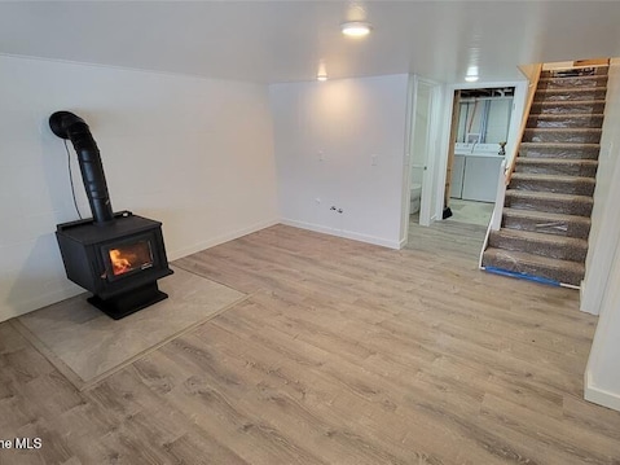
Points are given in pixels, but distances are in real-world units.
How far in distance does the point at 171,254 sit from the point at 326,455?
2970 millimetres

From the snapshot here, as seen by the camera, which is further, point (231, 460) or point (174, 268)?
point (174, 268)

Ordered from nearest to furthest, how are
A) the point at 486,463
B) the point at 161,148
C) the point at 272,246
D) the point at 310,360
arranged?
the point at 486,463, the point at 310,360, the point at 161,148, the point at 272,246

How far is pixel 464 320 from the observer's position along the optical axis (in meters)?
2.60

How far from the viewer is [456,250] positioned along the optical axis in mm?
3997

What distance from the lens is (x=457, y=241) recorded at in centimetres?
429

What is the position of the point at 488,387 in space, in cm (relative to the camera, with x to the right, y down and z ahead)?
(108, 93, 193)

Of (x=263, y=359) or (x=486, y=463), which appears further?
(x=263, y=359)

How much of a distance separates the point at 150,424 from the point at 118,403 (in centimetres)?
29

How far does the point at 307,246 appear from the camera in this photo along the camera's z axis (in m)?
4.30

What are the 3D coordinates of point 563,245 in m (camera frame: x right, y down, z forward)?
(2.56, 0.13, 3.16)

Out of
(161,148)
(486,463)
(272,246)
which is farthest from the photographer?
(272,246)

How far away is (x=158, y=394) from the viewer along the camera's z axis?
206 cm

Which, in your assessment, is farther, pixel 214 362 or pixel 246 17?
pixel 214 362

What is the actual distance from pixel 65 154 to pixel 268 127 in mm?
2438

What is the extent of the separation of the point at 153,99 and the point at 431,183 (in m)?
3.71

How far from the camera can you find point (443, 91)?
14.8ft

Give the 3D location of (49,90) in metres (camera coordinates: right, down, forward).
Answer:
(-2.05, -1.13, 2.89)

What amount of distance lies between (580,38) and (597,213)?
162 cm

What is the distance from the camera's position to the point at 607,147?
110 inches

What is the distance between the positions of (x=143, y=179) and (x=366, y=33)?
2.68 m

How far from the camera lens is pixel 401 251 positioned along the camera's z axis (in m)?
4.03

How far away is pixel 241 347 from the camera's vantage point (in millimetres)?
2425
